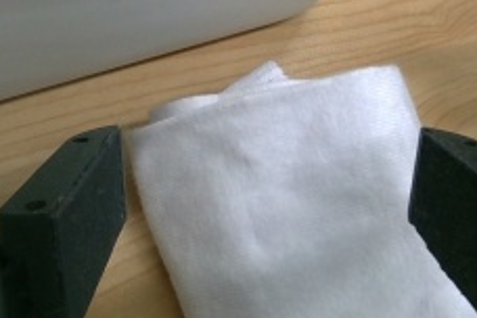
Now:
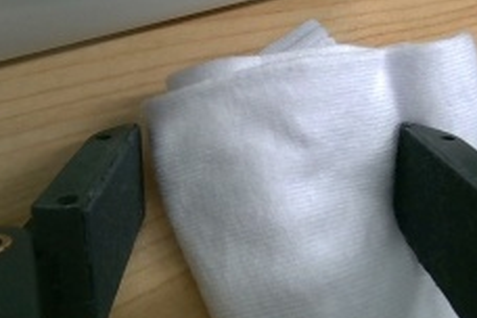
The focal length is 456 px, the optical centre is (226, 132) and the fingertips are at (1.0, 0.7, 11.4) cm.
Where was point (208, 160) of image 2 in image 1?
[176, 179]
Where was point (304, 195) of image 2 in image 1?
[248, 205]
